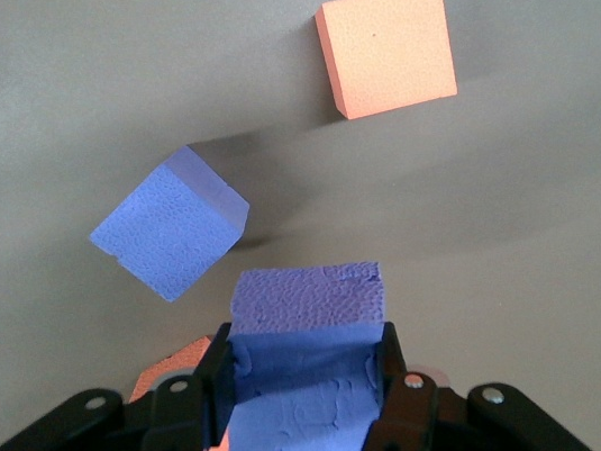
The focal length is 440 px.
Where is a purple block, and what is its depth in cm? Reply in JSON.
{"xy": [178, 224], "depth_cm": 23.7}
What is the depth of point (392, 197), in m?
0.305
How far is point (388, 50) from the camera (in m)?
0.220
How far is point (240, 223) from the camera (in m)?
0.254
